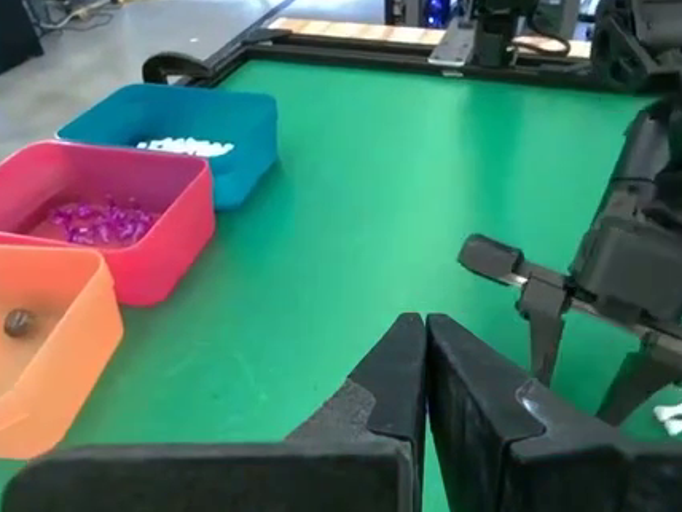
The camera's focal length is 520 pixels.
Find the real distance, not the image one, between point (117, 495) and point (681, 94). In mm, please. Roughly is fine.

299 millimetres

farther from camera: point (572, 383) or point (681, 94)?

Point (572, 383)

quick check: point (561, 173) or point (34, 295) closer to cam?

Point (34, 295)

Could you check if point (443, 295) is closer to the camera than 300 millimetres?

No

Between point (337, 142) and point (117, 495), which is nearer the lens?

Point (117, 495)

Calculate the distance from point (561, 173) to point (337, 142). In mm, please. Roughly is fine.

277 millimetres

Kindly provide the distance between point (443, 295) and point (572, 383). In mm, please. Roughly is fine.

125 millimetres

